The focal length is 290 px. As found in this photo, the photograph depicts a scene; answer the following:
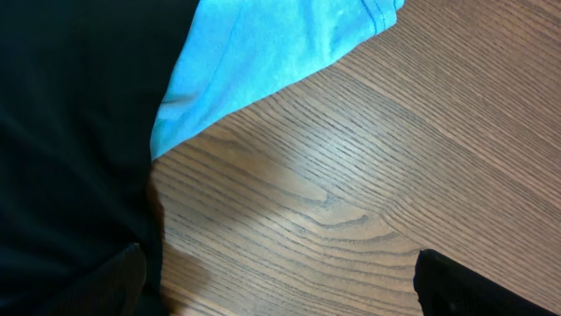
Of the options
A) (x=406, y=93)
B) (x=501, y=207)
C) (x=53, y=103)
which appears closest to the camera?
(x=53, y=103)

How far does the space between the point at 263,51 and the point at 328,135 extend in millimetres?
79

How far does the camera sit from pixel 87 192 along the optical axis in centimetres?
18.4

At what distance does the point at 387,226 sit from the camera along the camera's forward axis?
0.237 m

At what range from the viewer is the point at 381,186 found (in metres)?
0.233

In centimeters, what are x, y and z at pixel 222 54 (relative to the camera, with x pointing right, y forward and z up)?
(-4.2, 20.1, 7.3)

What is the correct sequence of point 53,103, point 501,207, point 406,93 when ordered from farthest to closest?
point 501,207 > point 406,93 > point 53,103

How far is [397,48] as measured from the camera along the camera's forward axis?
8.68 inches

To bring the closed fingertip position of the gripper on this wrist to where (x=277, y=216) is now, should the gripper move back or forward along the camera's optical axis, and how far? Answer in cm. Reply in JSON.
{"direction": "forward", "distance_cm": 12.9}

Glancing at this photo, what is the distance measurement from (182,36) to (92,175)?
108mm

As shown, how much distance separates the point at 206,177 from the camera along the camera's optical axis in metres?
0.214

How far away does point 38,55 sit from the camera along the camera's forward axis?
17.7 centimetres

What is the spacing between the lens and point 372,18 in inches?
8.09

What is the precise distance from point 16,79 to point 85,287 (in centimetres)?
17.9

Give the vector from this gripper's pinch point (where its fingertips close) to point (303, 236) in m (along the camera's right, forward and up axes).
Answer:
(0.019, 0.134, -0.029)

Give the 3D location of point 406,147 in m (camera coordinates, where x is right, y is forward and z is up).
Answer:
(0.101, 0.231, 0.009)

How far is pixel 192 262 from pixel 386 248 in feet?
0.521

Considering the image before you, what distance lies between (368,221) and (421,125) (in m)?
0.089

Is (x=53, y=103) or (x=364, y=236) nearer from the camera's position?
(x=53, y=103)

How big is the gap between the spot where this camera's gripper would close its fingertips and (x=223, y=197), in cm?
13.0

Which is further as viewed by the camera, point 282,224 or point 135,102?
point 282,224

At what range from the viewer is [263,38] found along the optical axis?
203mm

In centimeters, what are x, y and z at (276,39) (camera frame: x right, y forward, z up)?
(-0.4, 20.4, 8.6)

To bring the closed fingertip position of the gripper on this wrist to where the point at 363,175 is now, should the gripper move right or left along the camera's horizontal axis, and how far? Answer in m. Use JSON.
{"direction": "right", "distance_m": 0.067}

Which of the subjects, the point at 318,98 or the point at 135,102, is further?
the point at 318,98

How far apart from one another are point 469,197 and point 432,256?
196 mm

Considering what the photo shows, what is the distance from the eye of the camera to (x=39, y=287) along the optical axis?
6.71 inches
